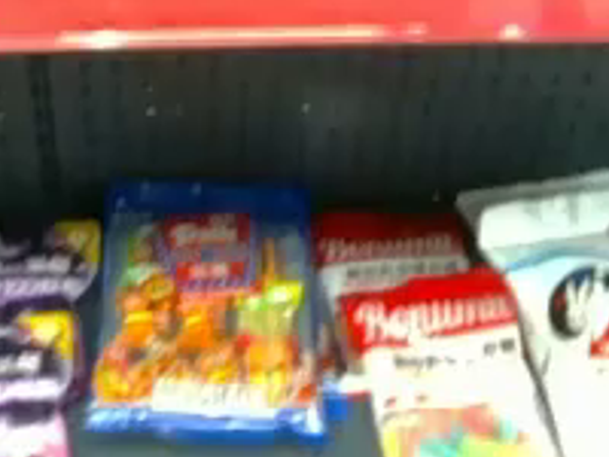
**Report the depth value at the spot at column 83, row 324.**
Approximately 72 centimetres

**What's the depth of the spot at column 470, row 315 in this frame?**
Approximately 72 centimetres

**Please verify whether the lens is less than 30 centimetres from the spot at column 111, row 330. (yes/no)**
No

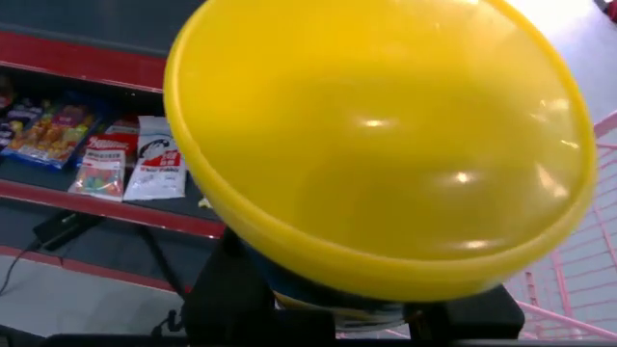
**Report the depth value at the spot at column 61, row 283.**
Approximately 105 centimetres

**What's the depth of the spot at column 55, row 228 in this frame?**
Approximately 106 centimetres

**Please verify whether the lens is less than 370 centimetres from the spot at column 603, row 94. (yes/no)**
Yes

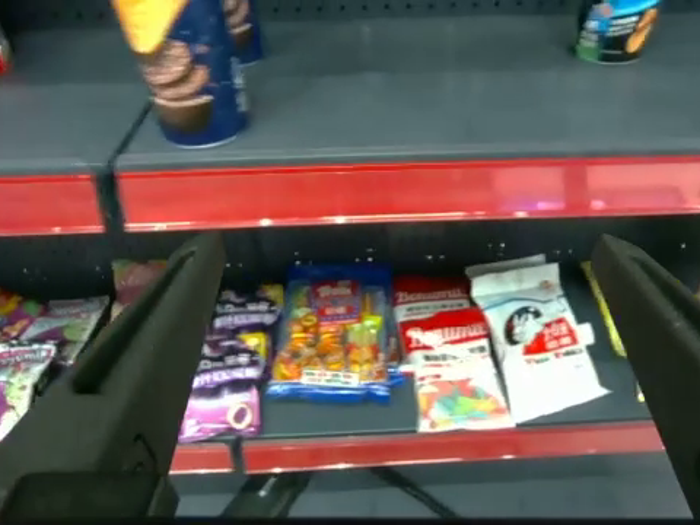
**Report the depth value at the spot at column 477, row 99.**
Approximately 38 centimetres

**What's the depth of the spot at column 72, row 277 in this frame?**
Approximately 81 centimetres

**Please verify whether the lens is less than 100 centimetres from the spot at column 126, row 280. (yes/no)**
Yes

